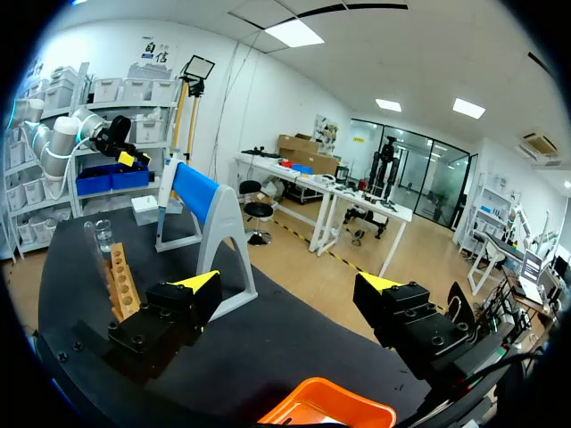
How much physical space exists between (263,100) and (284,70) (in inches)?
30.89

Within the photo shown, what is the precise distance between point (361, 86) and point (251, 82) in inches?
88.88

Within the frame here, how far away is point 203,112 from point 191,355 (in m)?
2.672

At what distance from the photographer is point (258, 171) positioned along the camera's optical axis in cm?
321.2

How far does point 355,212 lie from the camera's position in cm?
304.8

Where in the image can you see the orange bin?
(326, 406)

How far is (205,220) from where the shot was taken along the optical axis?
0.889 feet

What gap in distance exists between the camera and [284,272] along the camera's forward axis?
1653mm

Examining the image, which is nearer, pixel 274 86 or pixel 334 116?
pixel 274 86

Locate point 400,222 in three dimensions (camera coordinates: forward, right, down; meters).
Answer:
(3.548, 2.383, 0.307)

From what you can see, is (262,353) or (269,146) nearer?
(262,353)

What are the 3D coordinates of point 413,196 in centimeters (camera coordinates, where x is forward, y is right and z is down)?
(455.7, 356.3, -33.3)

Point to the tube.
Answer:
(92,237)

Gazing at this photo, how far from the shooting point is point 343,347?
294mm

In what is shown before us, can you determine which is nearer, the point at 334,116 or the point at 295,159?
the point at 295,159

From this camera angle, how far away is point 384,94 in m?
3.065

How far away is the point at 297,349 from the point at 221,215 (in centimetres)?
28.5

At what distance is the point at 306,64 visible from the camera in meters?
2.658

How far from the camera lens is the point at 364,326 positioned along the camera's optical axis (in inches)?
44.74
